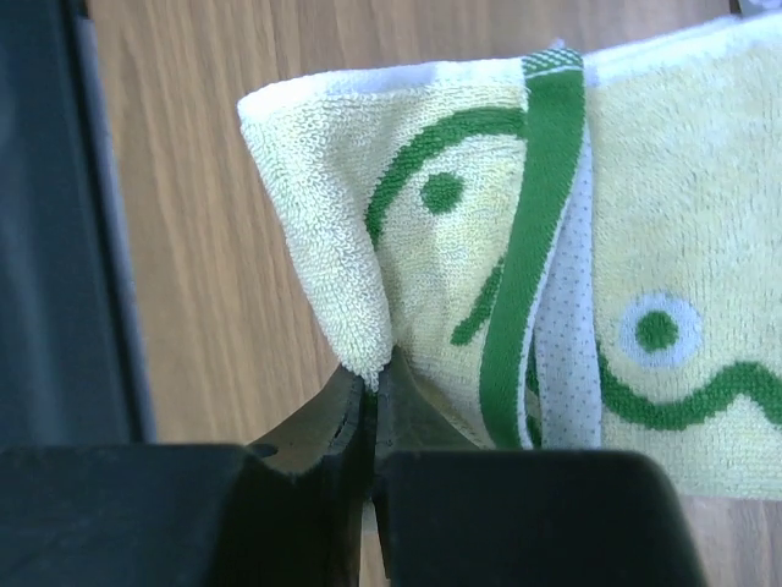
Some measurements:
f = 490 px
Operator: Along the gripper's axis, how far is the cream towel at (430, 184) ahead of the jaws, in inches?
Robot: ~1.3 inches
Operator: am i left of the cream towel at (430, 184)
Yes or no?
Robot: yes
